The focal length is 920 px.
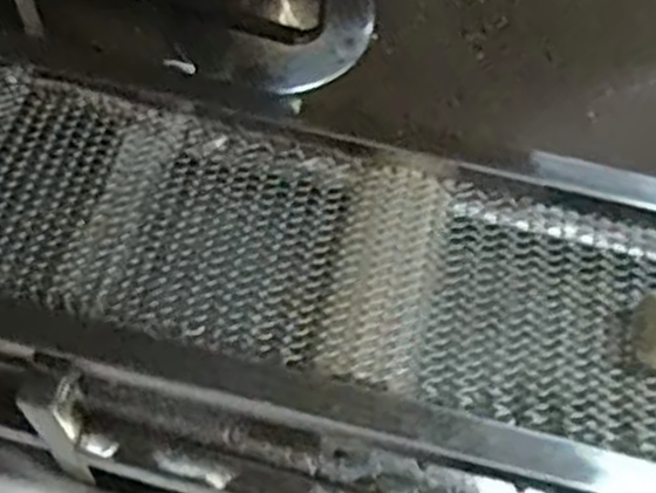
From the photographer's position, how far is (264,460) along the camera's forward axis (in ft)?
2.186

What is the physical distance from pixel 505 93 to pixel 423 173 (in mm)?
1382

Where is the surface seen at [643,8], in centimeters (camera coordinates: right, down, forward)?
(65.3, -49.3, 188.8)

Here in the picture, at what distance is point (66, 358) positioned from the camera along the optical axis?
0.548m

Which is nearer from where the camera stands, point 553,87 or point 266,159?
point 266,159

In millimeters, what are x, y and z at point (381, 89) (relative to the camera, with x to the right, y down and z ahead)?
(105, -311, 1802)

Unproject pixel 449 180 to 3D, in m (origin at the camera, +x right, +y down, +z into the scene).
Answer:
(0.080, -0.045, 0.616)

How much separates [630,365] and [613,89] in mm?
1513

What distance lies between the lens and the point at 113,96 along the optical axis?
634 millimetres

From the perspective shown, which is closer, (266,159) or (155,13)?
(266,159)

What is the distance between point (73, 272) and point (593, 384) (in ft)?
1.042

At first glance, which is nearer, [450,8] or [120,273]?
[120,273]

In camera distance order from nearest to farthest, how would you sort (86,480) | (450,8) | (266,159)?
(266,159)
(86,480)
(450,8)

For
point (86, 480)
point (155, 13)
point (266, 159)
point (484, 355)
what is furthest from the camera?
point (155, 13)

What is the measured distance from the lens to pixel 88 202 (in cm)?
59.2

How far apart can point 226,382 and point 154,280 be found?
0.262ft

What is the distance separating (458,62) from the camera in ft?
6.206

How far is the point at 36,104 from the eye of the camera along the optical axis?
0.625 meters

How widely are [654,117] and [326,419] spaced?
166.5 cm

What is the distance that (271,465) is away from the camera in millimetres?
665

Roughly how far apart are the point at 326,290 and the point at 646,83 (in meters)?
1.586

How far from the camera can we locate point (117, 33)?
1491 mm

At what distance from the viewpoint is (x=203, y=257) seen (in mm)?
578
